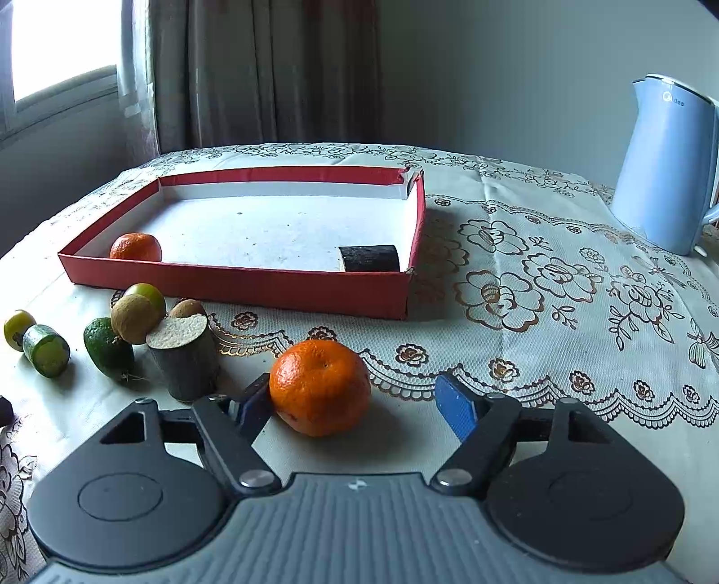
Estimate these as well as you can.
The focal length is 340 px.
Does the orange at pixel x=320, y=390 fit in 90 mm of space side to side?
Answer: Yes
How far away from the viewer does the orange at pixel x=320, y=390 sit?
Answer: Around 125 mm
